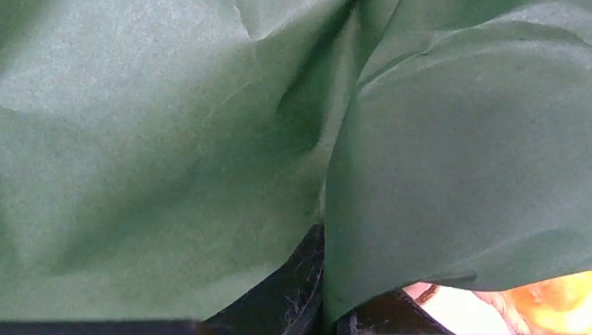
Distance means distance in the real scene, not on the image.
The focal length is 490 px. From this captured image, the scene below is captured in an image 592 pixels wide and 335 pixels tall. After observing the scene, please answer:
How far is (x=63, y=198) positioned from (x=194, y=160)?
0.064m

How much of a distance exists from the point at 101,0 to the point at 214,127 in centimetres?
7.0

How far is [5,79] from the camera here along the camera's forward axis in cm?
23.2

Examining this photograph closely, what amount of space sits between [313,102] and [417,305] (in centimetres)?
14.2

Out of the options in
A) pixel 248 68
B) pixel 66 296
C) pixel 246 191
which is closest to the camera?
pixel 248 68

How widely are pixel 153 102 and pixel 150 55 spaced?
0.78 inches

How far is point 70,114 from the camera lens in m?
0.230

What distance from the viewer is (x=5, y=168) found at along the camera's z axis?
24.3cm

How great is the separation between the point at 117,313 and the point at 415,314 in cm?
21.0

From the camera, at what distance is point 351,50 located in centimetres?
20.3

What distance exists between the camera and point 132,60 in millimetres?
218

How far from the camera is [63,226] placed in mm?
245

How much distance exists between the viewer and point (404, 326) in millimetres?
75

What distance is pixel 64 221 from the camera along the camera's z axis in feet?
0.799

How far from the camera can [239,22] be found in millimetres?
206

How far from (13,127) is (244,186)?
105 millimetres

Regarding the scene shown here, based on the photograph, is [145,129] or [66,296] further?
[66,296]

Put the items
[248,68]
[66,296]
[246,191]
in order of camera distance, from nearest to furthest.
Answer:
[248,68] < [246,191] < [66,296]

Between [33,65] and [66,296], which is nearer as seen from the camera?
[33,65]

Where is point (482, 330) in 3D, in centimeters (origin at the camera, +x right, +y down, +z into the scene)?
(9.6, 8.4, 24.2)

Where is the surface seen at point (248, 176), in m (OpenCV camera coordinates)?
(-0.021, 0.004, 0.231)

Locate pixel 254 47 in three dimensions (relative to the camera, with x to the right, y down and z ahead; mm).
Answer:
(-17, -50, 208)

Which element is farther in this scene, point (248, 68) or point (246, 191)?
point (246, 191)
